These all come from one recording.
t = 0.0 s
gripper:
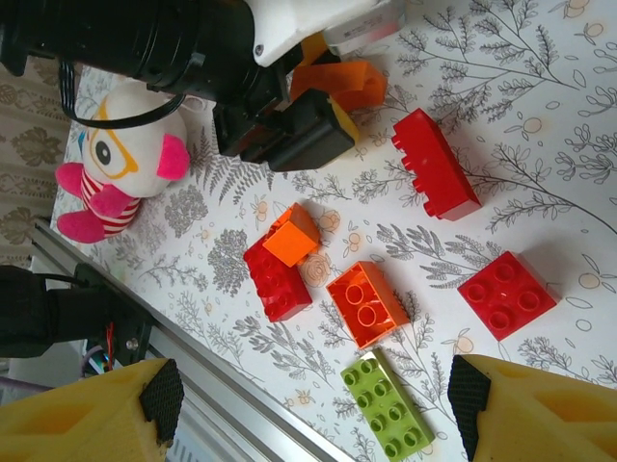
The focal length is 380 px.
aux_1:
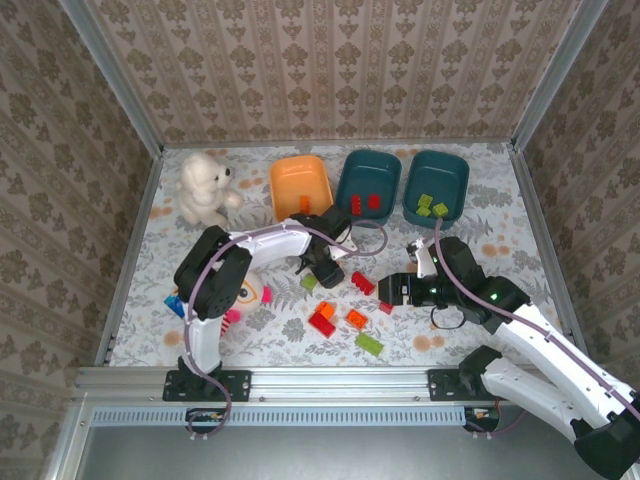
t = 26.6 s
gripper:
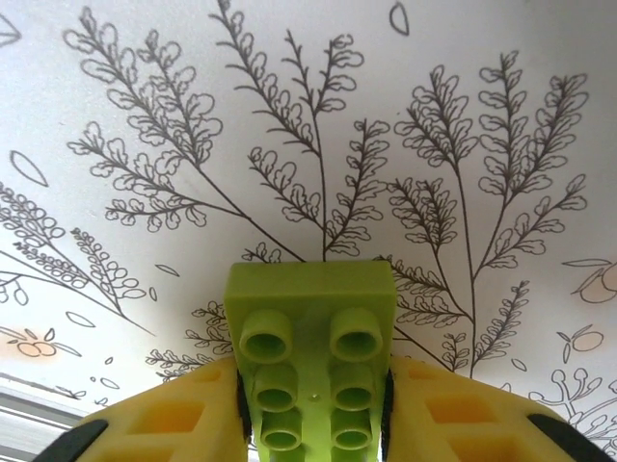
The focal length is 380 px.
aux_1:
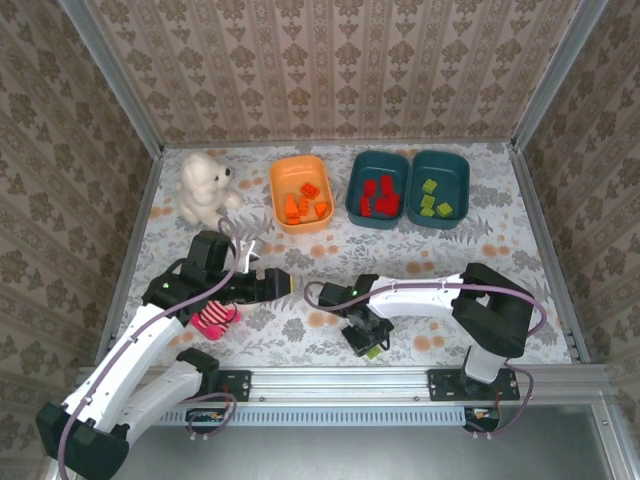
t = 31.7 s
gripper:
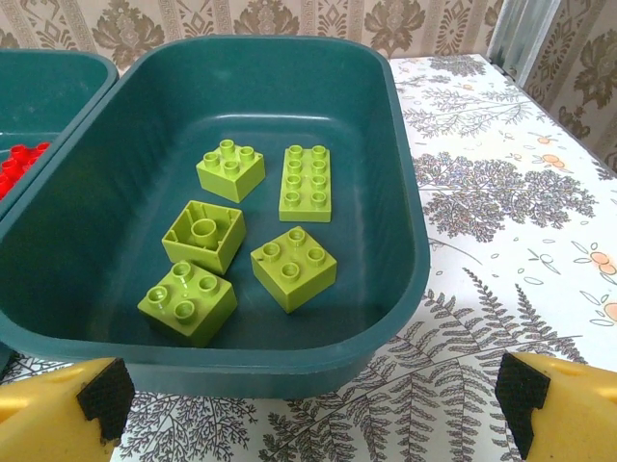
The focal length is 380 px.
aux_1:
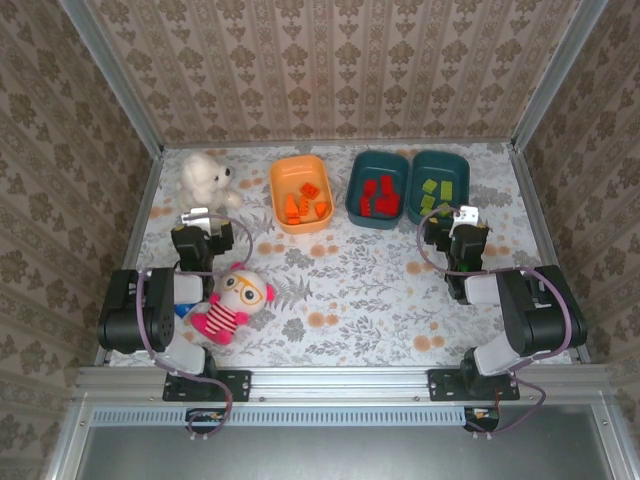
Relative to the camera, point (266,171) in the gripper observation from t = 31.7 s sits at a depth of 264 mm.
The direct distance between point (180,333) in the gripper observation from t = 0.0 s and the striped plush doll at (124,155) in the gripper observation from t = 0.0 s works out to 185 mm.
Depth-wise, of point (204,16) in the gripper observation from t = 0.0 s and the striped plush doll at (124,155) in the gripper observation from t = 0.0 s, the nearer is point (204,16) in the gripper observation from t = 0.0 s.
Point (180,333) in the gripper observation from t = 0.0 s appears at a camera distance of 388 mm.
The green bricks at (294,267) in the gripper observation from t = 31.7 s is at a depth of 182 mm.
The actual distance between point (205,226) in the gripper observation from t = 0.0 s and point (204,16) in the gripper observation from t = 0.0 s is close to 229 mm.
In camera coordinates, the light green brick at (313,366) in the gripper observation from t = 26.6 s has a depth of 76 mm.
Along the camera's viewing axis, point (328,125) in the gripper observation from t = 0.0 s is 215 mm out.
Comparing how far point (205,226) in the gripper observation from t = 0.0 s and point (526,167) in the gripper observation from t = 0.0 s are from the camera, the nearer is point (526,167) in the gripper observation from t = 0.0 s.
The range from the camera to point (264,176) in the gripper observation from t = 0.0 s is 334 mm.
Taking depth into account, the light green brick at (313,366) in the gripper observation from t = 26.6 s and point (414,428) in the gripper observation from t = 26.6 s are 22 mm apart.
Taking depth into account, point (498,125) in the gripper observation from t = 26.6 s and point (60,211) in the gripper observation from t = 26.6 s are 77 mm apart.
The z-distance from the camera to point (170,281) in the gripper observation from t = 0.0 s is 406 mm.
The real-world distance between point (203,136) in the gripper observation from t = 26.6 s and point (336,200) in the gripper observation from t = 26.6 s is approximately 25 mm.
